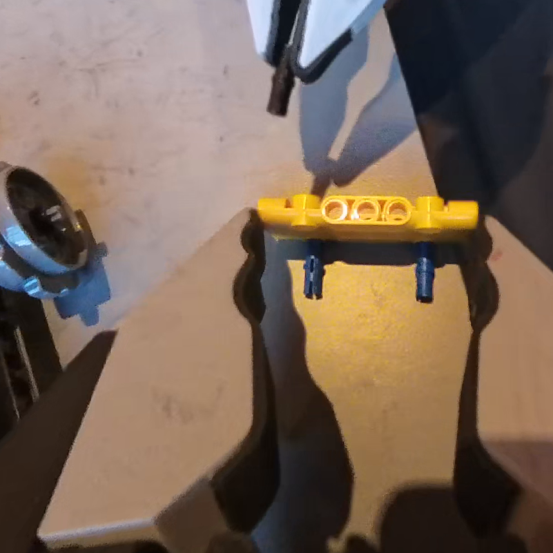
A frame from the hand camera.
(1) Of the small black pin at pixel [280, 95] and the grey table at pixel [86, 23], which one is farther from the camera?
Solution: The grey table, by depth.
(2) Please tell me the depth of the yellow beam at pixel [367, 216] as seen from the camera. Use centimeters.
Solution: Around 13.1cm.
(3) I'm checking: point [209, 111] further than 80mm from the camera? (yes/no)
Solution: yes
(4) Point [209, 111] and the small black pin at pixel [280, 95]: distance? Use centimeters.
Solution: ~5.5cm
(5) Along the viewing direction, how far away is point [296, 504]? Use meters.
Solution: Point [296, 504] sits about 0.141m away.
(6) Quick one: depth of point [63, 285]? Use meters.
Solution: Point [63, 285] sits about 0.154m away.
